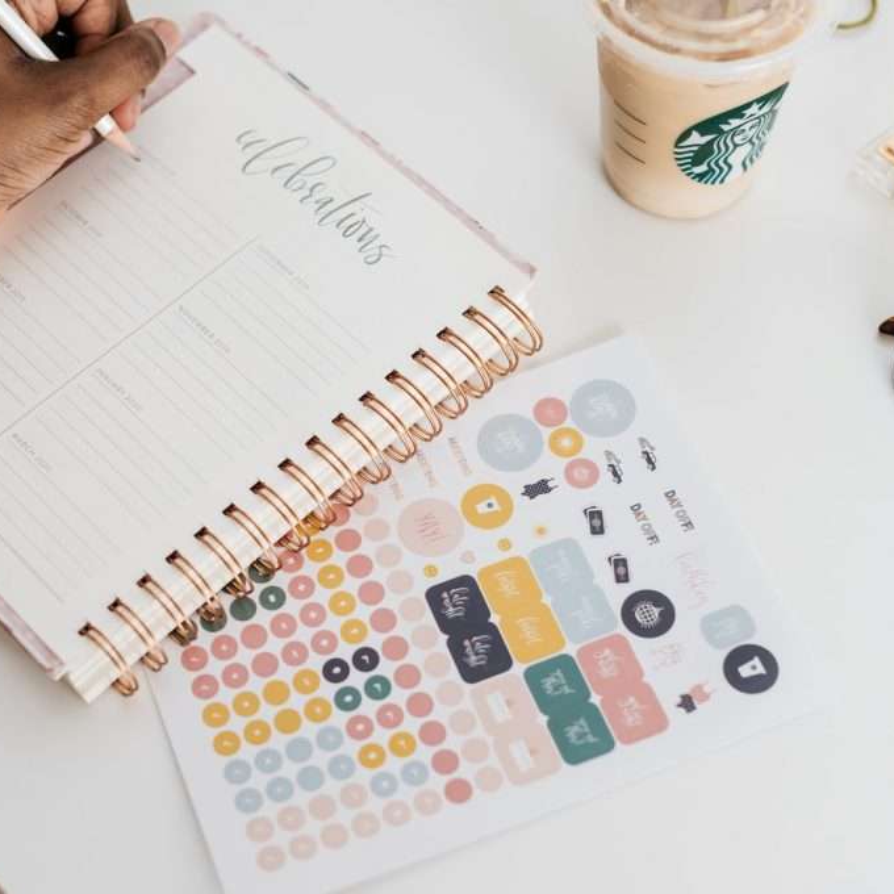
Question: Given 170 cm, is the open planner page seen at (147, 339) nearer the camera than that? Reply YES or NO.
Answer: YES.

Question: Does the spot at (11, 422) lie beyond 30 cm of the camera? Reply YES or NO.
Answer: YES.

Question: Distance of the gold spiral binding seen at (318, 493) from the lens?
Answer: 72.2 cm.

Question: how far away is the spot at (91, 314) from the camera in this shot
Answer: 75.5 cm.

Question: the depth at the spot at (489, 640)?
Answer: 72.2 cm.

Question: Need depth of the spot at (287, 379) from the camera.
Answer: 73.8 cm.

